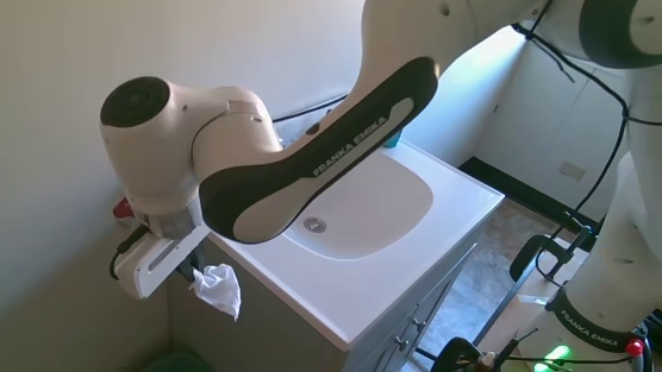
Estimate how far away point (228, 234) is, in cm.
45.3
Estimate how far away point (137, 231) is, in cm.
55.2
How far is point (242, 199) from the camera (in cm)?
42.7
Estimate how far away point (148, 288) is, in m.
0.598
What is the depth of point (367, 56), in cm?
42.0
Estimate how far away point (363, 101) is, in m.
0.412
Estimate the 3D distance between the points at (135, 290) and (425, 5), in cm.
44.4
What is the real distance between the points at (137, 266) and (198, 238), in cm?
11.1
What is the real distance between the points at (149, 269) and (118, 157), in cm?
16.9
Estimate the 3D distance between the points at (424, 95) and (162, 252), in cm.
36.0
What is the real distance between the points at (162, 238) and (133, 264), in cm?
4.7
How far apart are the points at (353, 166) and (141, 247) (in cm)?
27.4
